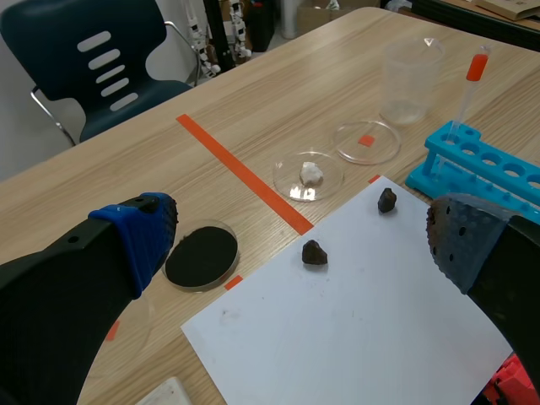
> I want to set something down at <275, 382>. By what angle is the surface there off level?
around 0 degrees
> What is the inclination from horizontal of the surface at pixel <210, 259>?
around 2 degrees
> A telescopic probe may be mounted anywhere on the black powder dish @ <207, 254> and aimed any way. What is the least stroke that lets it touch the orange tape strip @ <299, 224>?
around 58mm
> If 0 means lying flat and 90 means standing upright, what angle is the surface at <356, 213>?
around 0 degrees
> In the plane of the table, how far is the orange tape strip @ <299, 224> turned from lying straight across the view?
around 52 degrees
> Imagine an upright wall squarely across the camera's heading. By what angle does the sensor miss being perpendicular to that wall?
around 41 degrees
